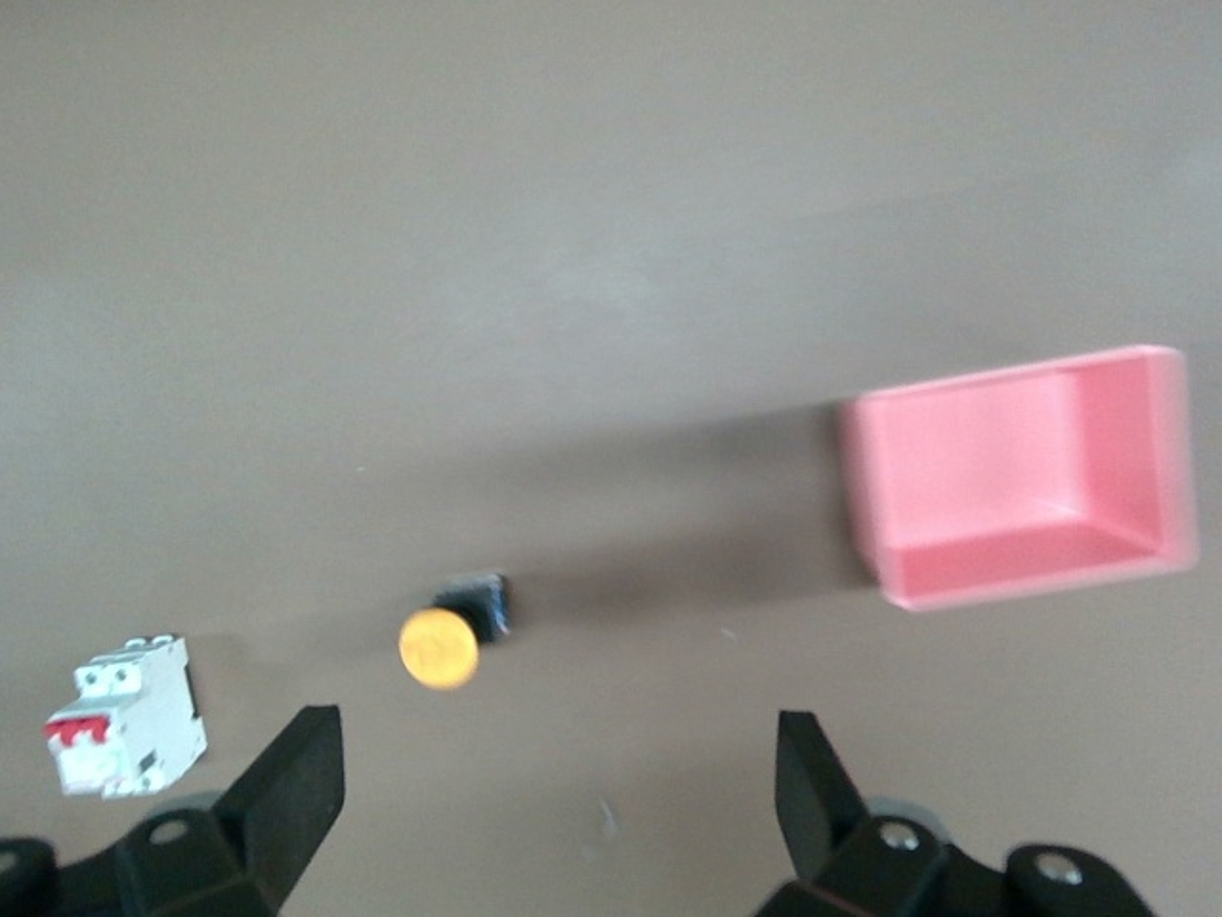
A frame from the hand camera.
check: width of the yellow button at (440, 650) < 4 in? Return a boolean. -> true
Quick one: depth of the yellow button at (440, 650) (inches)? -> about 14.2 in
